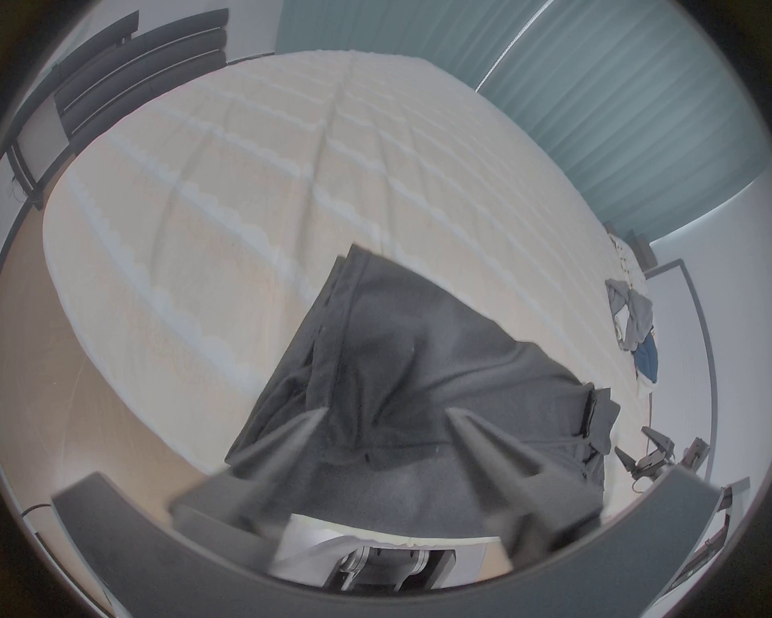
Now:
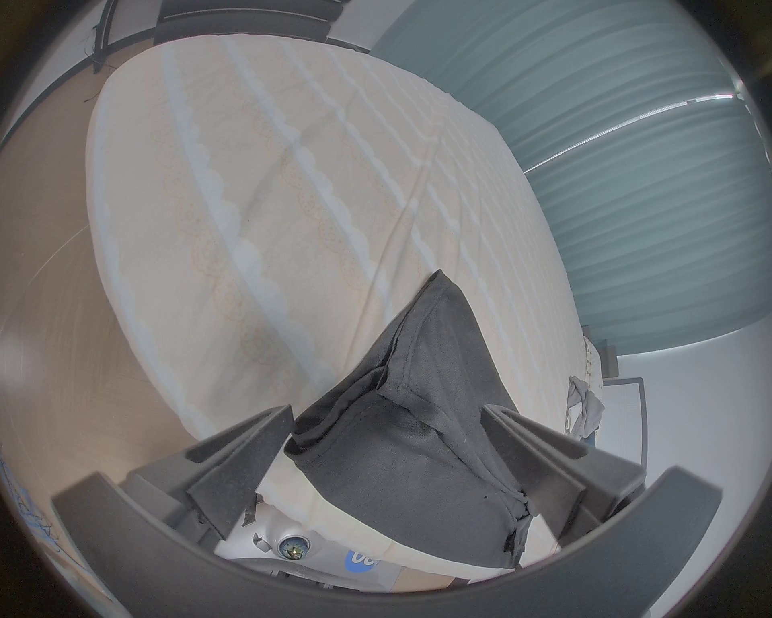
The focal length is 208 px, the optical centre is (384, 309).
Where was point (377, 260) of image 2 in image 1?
[278, 242]
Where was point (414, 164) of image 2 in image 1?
[309, 130]
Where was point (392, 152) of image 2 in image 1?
[279, 133]
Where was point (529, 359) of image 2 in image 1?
[541, 276]
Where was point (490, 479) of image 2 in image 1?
[520, 434]
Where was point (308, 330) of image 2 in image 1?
[223, 339]
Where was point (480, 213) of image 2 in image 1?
[415, 142]
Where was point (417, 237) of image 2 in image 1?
[327, 198]
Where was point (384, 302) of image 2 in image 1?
[296, 281]
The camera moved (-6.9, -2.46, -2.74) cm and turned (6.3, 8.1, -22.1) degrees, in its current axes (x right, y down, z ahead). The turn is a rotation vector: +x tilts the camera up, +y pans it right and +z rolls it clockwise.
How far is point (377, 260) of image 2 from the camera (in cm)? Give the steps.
In image 1: (278, 242)
Lens distortion: too large to triangulate
Depth ≈ 16.0 cm
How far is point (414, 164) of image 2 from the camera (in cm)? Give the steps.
In image 1: (309, 130)
Lens distortion: too large to triangulate
Depth ≈ 22.2 cm
